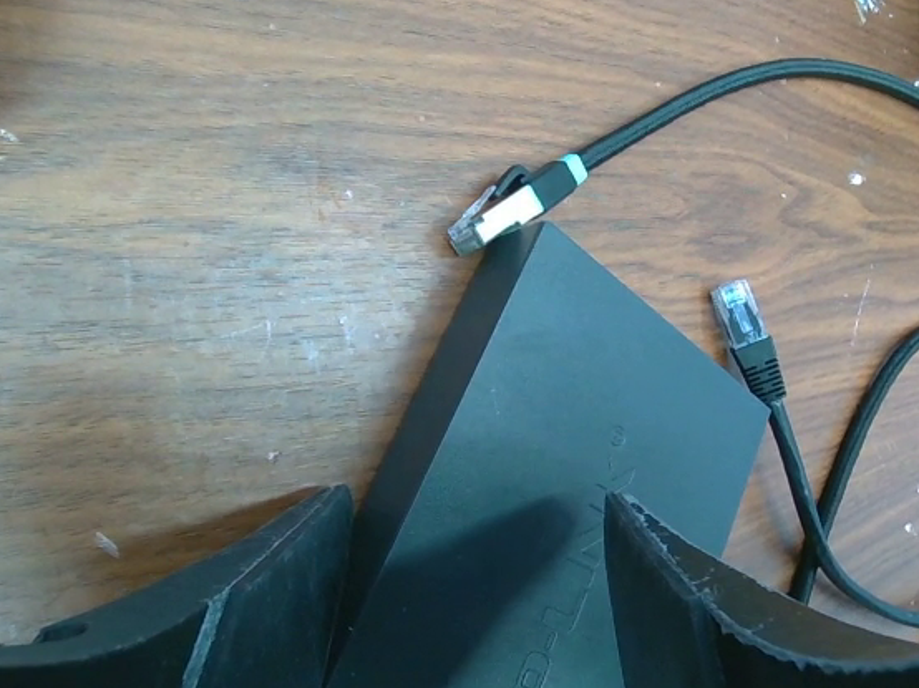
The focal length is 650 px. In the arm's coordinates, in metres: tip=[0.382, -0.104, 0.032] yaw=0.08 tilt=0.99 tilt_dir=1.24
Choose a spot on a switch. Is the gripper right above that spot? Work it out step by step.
Switch: pixel (551, 493)
Spot straight below the gripper: (475, 504)
Error right in the image ≈ 0.018 m
Error up in the image ≈ 0.002 m
Image right, in the arm's axes = (cos(yaw), sin(yaw)) = (cos(0.08), sin(0.08)) = (0.997, 0.080)
Image up, in the arm's axes = (-sin(yaw), cos(yaw)) = (-0.080, 0.997)
Move = error right · image right + error up · image up = 0.018 · (0.997, 0.080) + 0.002 · (-0.080, 0.997) = (0.018, 0.003) m
New position = tip + move = (0.382, -0.104) + (0.018, 0.003) = (0.400, -0.101) m
Distance to move = √(0.018² + 0.003²) = 0.018 m
Lined up (within 0.02 m)? 0.018 < 0.02, so yes
